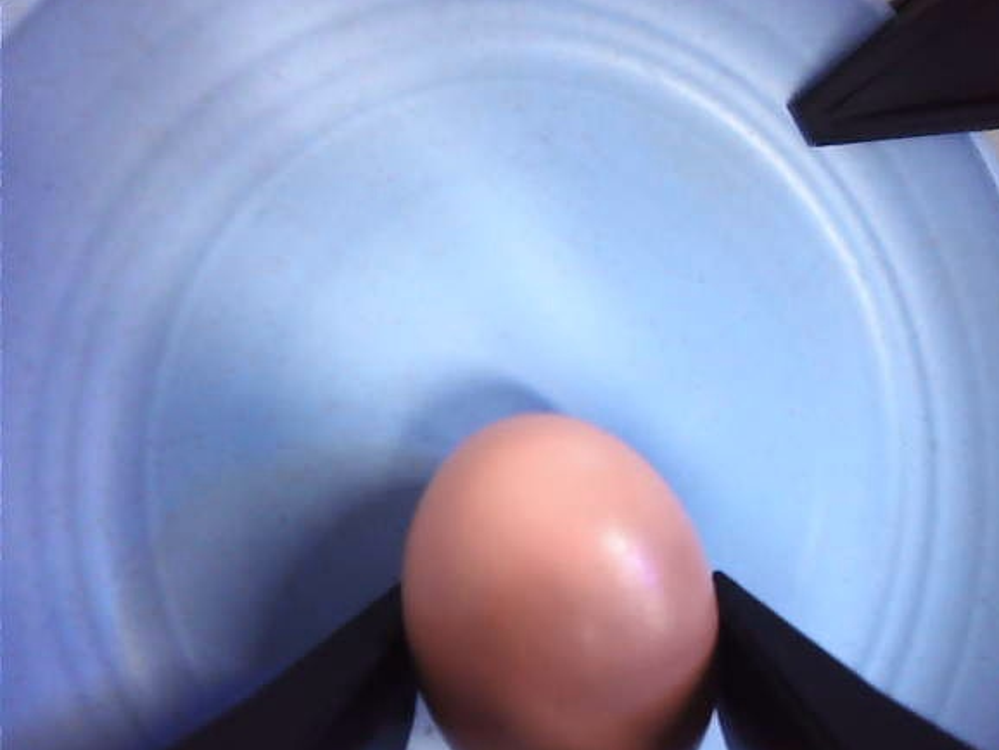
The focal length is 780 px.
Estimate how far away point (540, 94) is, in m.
0.135
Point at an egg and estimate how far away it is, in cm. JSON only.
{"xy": [562, 616], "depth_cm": 9.5}
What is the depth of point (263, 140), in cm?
11.8
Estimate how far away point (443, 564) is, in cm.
10.1
